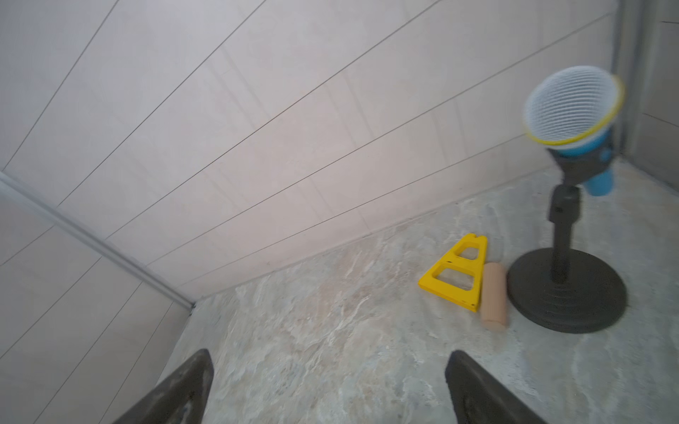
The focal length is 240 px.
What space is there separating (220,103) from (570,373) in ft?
2.063

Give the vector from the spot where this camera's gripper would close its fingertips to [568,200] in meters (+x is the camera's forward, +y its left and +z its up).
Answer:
(0.134, -0.230, 0.073)

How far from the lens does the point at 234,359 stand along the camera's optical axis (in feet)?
1.875

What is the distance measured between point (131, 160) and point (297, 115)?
1.279ft

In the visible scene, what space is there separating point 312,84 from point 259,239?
15.24 inches

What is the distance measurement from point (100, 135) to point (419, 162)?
666 mm

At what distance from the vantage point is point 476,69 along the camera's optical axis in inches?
15.34

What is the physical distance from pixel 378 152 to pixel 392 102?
0.090 metres

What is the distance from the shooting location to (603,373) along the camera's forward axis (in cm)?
25.8

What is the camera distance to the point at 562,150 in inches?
7.71

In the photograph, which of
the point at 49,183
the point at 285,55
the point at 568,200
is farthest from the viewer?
the point at 49,183

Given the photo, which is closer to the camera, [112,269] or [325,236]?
[325,236]

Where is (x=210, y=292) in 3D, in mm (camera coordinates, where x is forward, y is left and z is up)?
(825, 409, -217)

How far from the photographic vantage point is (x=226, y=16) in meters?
0.365

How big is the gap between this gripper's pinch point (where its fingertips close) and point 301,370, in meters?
0.419

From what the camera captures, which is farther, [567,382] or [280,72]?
[280,72]

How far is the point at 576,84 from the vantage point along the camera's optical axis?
0.554 feet

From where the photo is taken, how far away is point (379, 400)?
35.7cm

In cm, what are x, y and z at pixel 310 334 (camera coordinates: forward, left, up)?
(50.0, 3.9, -21.4)

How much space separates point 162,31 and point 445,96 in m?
0.479

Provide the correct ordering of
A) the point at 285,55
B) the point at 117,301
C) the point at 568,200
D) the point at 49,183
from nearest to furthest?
the point at 568,200
the point at 285,55
the point at 49,183
the point at 117,301

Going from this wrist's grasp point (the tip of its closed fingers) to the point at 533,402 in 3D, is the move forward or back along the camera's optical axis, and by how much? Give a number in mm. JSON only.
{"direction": "forward", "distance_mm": 178}

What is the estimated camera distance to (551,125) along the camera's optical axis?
18.1 centimetres

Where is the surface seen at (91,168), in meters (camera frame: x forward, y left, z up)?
(0.545, 0.545, 0.123)

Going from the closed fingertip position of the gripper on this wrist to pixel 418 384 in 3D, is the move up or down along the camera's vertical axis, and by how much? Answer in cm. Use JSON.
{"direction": "down", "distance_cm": 16.5}

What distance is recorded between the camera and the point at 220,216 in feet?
2.007

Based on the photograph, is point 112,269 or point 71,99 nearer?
point 71,99
